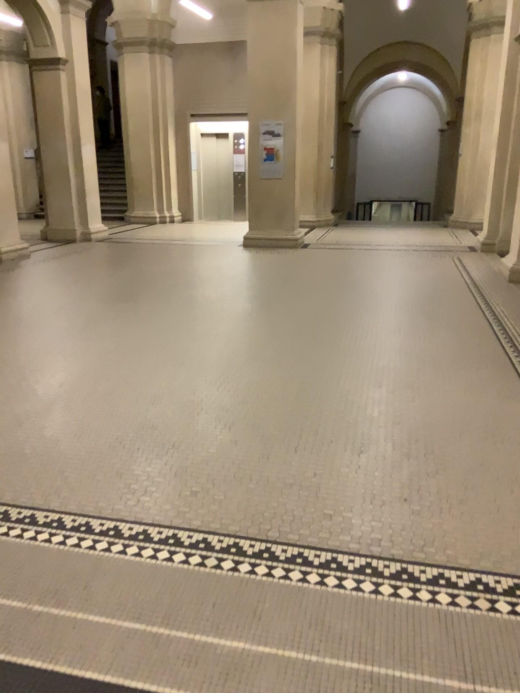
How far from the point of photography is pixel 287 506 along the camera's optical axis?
2.43 metres

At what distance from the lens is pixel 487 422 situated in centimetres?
323

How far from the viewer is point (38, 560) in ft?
6.90

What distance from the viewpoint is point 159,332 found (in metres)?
4.86

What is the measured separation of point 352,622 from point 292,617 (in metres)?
0.19

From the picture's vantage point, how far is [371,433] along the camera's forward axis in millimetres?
3096

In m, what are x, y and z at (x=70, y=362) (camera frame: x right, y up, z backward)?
(-1.37, -0.17, -4.14)

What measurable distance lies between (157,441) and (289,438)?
0.70m

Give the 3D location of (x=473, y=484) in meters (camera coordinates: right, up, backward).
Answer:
(0.98, -0.66, -2.60)

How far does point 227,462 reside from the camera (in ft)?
9.13

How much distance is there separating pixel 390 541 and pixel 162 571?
866mm

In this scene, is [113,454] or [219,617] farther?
[113,454]

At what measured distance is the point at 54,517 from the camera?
2.37 meters

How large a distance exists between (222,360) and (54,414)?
1.31 metres

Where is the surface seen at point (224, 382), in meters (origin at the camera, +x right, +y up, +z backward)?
(-0.23, -0.29, -3.81)

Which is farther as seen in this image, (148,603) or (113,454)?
(113,454)

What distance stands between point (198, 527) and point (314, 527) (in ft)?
1.53

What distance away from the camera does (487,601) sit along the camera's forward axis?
1893 millimetres

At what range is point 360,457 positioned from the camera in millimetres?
2840

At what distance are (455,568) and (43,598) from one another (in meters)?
1.43
